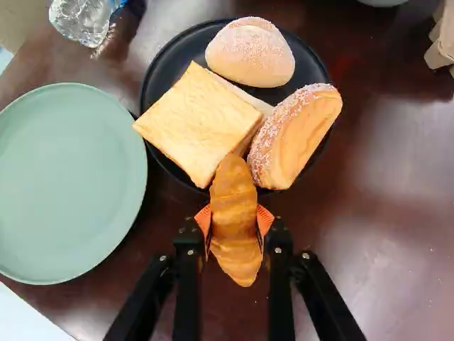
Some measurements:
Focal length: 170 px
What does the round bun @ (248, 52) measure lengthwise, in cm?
roughly 10.4 cm

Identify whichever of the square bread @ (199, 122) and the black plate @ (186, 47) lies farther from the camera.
the black plate

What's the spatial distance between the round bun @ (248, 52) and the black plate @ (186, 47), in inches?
roughly 4.1 in

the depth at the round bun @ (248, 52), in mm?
roughly 193 mm

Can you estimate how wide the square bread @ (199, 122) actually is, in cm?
roughly 10.5 cm

